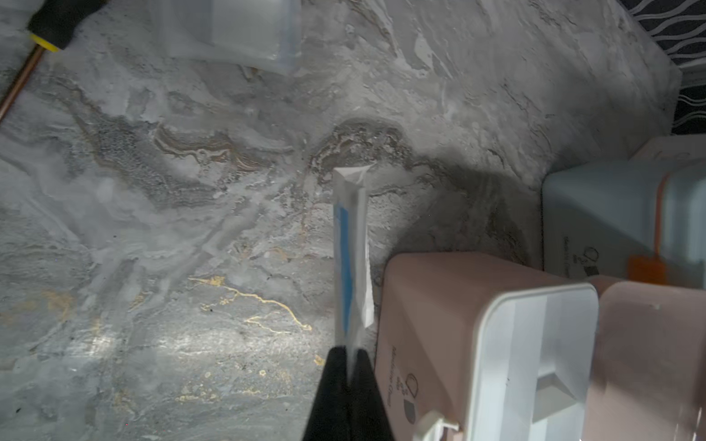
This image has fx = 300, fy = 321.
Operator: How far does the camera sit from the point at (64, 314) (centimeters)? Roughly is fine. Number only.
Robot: 21
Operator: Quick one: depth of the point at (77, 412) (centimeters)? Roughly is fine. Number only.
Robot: 23
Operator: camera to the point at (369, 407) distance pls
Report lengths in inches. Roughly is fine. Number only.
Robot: 3
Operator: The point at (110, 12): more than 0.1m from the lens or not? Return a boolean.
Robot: True
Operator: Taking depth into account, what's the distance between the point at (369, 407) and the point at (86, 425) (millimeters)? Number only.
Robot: 275
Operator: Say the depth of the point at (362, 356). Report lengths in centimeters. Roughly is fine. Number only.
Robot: 9
